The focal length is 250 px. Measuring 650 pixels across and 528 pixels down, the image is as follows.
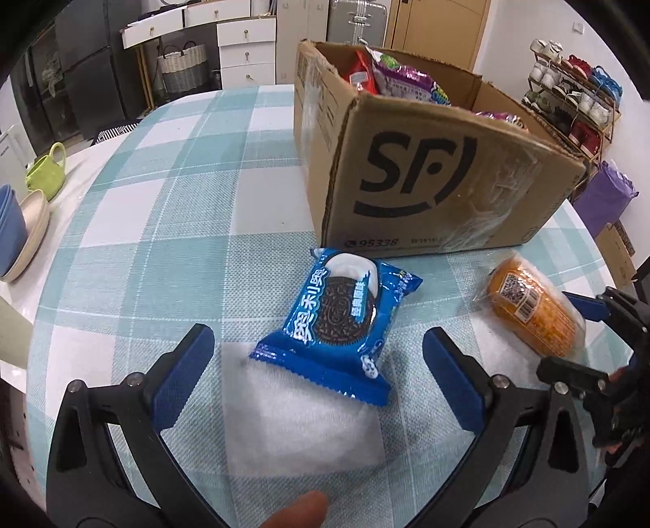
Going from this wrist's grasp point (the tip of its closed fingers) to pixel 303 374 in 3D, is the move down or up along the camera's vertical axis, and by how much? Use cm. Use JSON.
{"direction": "down", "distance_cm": 2.4}

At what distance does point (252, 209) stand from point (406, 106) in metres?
0.148

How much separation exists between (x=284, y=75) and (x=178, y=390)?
6.006 feet

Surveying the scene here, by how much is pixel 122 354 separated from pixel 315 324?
0.435 feet

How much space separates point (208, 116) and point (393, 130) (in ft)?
1.070

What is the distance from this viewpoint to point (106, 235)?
0.170m

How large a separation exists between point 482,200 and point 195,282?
195mm

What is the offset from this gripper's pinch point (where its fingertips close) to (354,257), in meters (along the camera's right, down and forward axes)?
(0.020, -0.033, 0.008)

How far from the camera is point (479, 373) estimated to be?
0.068 m

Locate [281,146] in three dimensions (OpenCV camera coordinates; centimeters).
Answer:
(-4.0, -11.8, 25.5)

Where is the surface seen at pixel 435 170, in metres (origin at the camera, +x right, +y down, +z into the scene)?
(0.057, -0.041, 0.108)

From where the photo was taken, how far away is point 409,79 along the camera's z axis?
0.148 metres

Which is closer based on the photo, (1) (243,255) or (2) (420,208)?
(2) (420,208)

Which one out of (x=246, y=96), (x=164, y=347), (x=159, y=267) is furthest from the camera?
(x=246, y=96)

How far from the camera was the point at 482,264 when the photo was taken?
184mm

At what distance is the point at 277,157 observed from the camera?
0.242 meters

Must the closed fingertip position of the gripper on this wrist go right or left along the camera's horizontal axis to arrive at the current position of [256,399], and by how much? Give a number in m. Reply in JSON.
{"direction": "left", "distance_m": 0.033}

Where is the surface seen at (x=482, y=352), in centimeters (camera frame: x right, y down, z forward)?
(11.5, 6.9, 13.9)

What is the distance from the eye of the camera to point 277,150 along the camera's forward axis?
0.820 feet

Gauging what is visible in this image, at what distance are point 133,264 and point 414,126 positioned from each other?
0.674ft

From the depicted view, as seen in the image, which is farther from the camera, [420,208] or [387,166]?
[420,208]

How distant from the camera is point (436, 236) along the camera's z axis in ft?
0.524

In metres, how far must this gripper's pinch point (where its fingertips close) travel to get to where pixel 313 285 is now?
0.019

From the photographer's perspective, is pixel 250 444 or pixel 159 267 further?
pixel 159 267

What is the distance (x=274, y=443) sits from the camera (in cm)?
10.4

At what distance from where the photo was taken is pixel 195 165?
0.230m

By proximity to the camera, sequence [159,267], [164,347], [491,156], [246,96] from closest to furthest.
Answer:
[491,156], [164,347], [159,267], [246,96]
